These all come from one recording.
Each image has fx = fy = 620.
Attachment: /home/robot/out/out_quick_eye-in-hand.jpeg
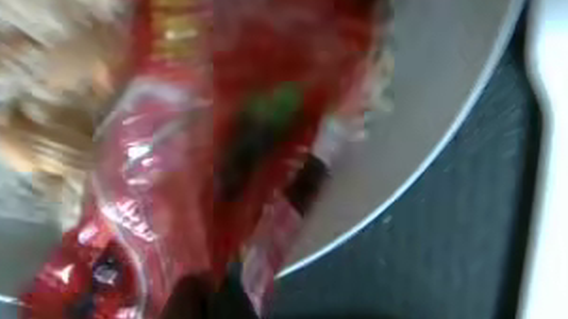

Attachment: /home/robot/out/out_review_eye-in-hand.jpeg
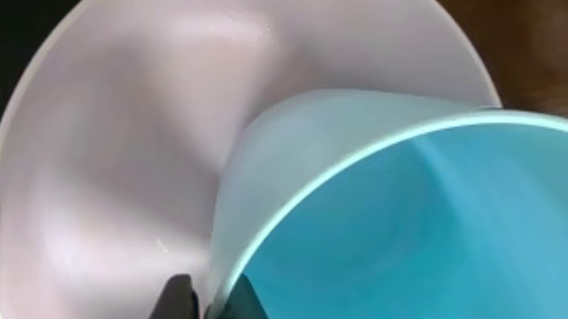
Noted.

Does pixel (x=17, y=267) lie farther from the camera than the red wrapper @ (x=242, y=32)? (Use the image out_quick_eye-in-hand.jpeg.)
Yep.
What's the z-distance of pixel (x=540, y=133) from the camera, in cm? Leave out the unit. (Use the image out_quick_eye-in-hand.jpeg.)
15.1
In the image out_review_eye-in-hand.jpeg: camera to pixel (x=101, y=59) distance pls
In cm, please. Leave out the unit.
13.0
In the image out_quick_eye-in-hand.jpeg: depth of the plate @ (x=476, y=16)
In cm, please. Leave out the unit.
12.6
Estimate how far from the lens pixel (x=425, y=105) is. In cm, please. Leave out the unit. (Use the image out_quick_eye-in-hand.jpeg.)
13.6
